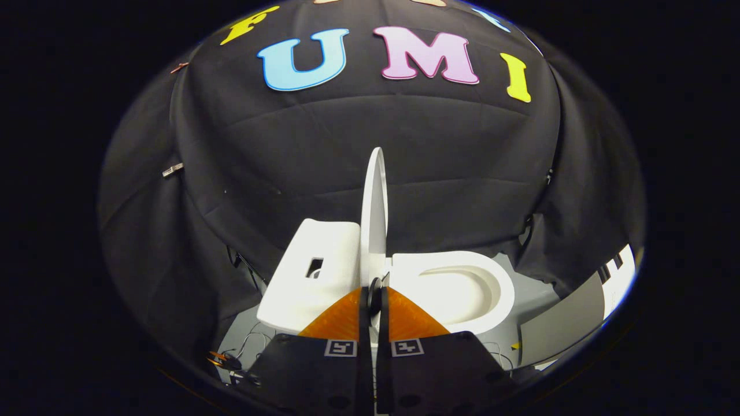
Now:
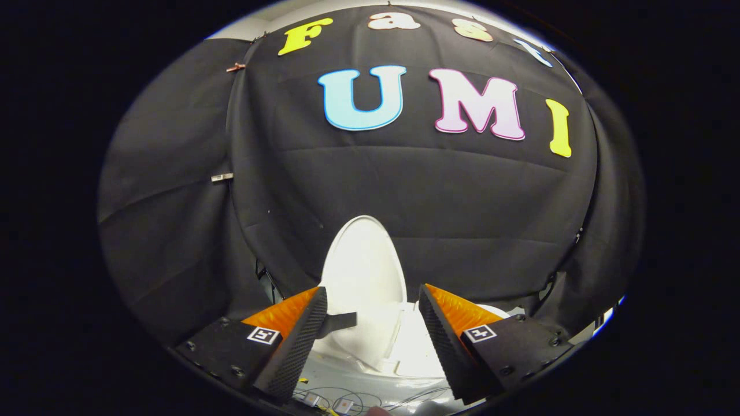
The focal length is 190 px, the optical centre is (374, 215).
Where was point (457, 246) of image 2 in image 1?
[422, 192]
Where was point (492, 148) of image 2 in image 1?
[445, 92]
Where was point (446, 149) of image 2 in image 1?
[395, 94]
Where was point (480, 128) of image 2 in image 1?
[430, 74]
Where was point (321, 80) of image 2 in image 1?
[261, 53]
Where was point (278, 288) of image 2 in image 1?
[255, 270]
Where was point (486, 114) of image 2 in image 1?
[436, 62]
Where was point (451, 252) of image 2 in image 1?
[417, 198]
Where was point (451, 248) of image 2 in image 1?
[417, 195]
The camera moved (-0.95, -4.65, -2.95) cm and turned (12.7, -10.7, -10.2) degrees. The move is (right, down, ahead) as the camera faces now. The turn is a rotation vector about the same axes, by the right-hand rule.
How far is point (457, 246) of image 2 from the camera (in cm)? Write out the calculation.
In image 1: (422, 192)
Lens distortion: small
With the camera's turn undone = (422, 192) rotated by (-12.7, 10.7, 10.2) degrees = (462, 247)
Disparity in x = 462 - 457 = 5 px, too small to triangulate
Depth by eye ≈ 73.3 cm
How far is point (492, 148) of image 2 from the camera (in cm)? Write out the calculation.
In image 1: (445, 92)
Lens distortion: too large to triangulate
Depth by eye ≈ 55.7 cm
